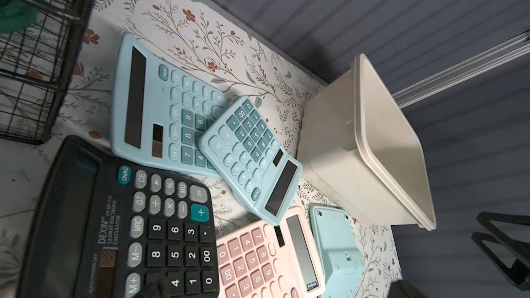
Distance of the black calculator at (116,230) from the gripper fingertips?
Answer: roughly 15.4 centimetres
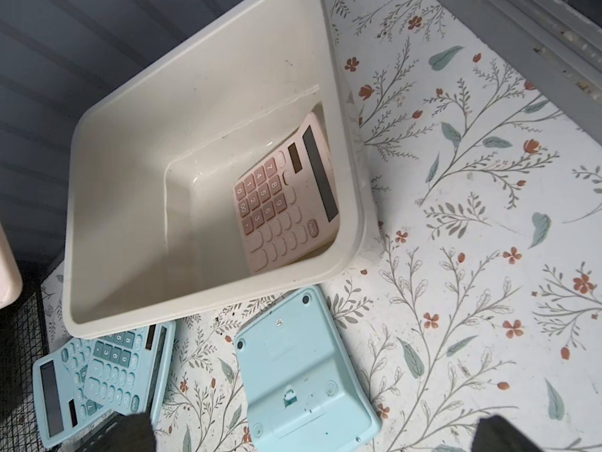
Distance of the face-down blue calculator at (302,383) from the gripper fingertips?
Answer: roughly 24.0 centimetres
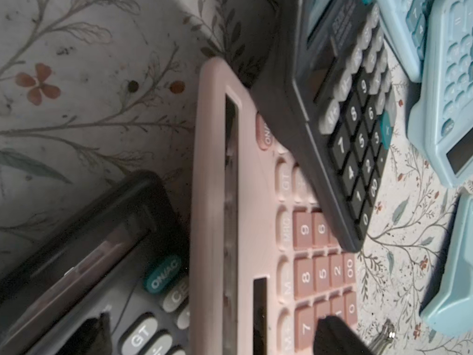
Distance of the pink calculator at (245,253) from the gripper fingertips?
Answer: roughly 3.2 centimetres
